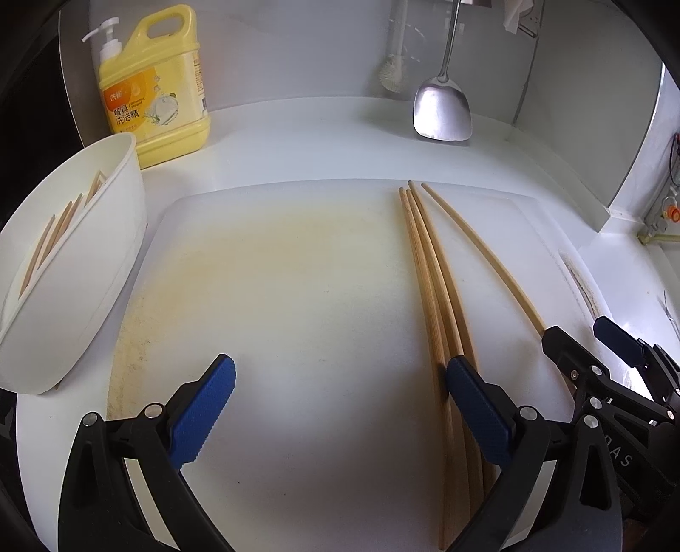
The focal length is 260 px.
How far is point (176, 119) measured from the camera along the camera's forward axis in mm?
228

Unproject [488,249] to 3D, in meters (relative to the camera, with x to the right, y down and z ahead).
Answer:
(0.110, -0.025, 0.170)

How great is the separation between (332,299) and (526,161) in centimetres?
45.3

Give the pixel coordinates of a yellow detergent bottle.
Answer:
[153, 85]

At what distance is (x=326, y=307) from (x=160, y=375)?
100 millimetres

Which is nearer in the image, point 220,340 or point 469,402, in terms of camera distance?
point 469,402

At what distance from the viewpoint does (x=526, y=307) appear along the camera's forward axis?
143mm

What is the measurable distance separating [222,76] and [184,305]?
0.341 m

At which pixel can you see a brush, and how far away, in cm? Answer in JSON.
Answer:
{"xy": [393, 72], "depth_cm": 28.3}

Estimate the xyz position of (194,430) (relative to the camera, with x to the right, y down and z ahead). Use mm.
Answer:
(-48, 48, 66)

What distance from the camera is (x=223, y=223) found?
17.5 cm

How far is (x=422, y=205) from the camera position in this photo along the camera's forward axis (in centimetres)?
18.8

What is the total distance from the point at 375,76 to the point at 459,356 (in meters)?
0.397

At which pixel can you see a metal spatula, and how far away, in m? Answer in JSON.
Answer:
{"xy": [442, 106], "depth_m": 0.274}

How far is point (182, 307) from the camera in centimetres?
13.4

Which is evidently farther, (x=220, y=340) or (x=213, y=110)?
(x=213, y=110)

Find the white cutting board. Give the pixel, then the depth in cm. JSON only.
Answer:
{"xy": [276, 276], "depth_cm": 14.8}

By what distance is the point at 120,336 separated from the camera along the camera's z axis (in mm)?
119

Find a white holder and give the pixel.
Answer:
(72, 276)

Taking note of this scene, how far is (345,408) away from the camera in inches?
4.25

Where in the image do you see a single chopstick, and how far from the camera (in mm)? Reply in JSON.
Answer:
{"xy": [487, 252], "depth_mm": 168}

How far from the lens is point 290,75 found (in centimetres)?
28.0

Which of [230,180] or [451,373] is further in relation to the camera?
[230,180]
